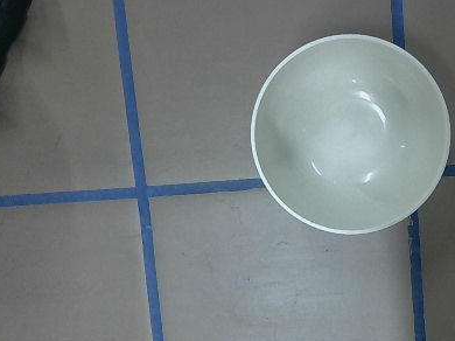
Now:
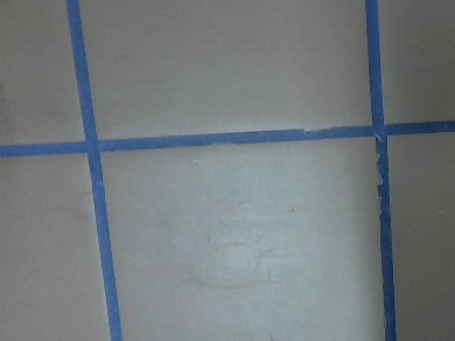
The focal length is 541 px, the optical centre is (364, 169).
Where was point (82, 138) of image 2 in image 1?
[132, 184]
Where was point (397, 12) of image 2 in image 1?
[425, 63]
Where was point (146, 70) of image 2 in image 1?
[192, 121]
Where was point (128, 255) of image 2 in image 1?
[173, 294]
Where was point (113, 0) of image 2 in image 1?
[162, 58]
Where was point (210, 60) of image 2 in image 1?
[251, 110]
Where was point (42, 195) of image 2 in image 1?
[95, 238]
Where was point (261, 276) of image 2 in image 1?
[298, 314]
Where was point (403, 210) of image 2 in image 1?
[433, 250]
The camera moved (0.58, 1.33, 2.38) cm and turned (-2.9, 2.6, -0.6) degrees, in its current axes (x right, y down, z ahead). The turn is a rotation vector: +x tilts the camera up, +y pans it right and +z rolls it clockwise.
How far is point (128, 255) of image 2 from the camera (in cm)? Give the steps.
In image 1: (173, 294)
Lens distortion: small
With the camera's turn undone = (173, 294) rotated by (2.9, -2.6, 0.6) degrees = (146, 265)
Parallax in x = 146 - 128 = 18 px
Pixels from centre = 146 - 364 = -218 px
Depth = (focal length × move right - pixels from centre × move ahead) / parallax = (541 × 0.58 - (-218) × 2.38) / 18 = (313.78 - (-518.84)) / 18 = 832.62 / 18 = 46.3 cm
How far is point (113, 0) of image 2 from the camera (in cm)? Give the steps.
In image 1: (162, 58)
Lens distortion: small
With the camera's turn undone = (162, 58) rotated by (2.9, -2.6, 0.6) degrees = (132, 24)
Parallax in y = 24 - 0 = 24 px
Pixels from centre = 24 - 169 = -145 px
Depth = (focal length × move down - pixels from centre × move ahead) / parallax = (541 × 1.33 - (-145) × 2.38) / 24 = (719.53 - (-345.1)) / 24 = 1064.63 / 24 = 44.4 cm
